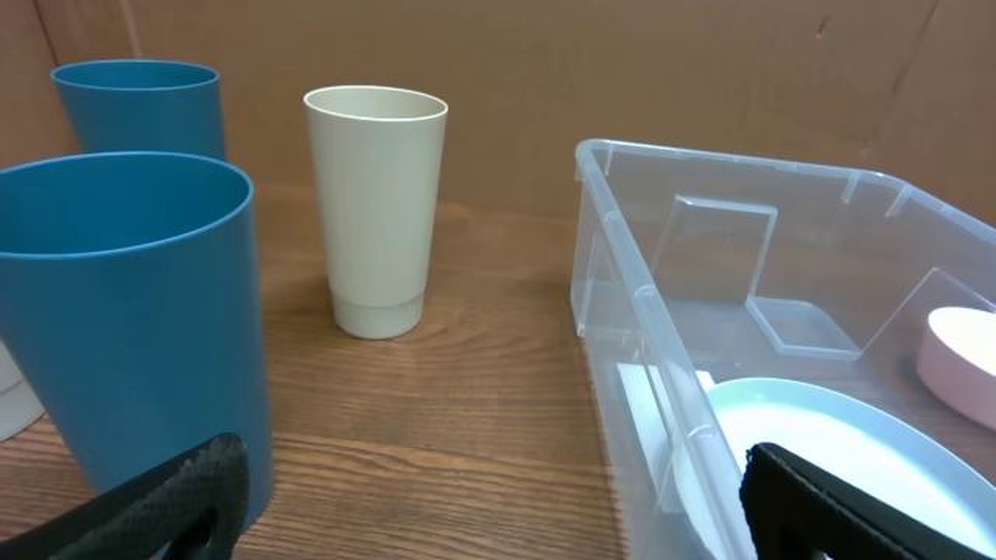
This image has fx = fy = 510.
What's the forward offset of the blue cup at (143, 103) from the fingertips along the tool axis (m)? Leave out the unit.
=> 0.235
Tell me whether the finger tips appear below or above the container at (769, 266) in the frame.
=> below
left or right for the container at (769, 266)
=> right
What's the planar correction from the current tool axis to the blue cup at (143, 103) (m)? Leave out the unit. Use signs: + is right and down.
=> (-0.206, -0.037)
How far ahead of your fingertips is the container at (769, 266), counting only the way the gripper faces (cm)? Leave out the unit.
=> 34.1
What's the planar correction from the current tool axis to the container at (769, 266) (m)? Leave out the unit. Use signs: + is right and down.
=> (0.242, 0.115)
